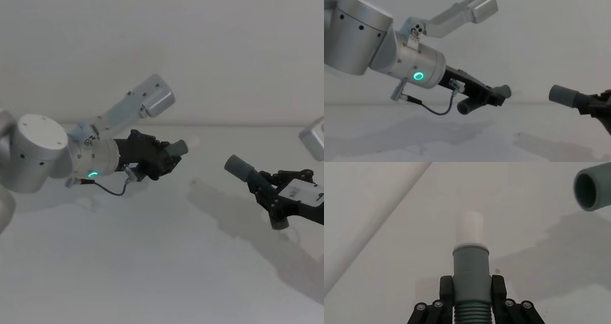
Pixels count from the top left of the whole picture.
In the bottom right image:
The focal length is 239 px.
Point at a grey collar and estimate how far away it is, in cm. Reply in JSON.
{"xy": [471, 263], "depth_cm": 15.0}
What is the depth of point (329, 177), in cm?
26.5
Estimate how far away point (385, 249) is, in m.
0.28
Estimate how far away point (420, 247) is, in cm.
28.0
